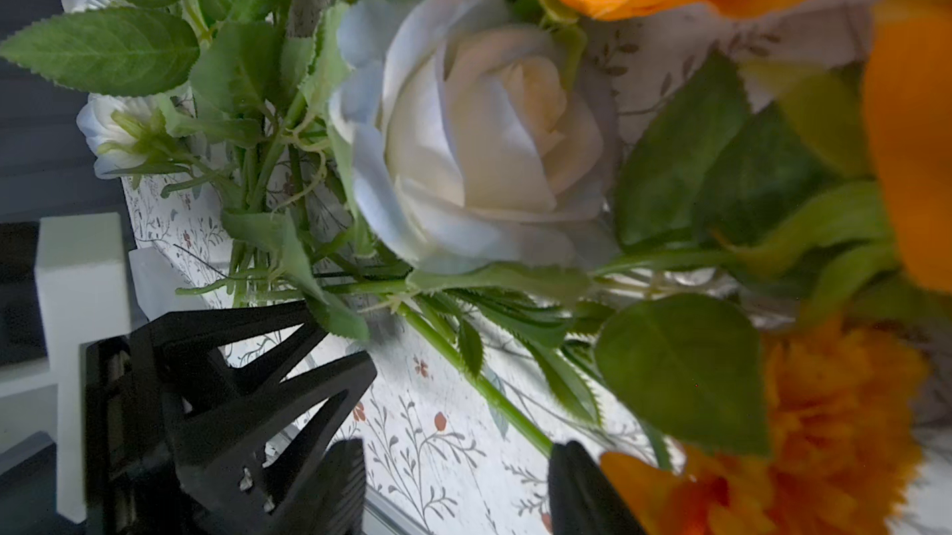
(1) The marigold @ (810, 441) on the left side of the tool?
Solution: no
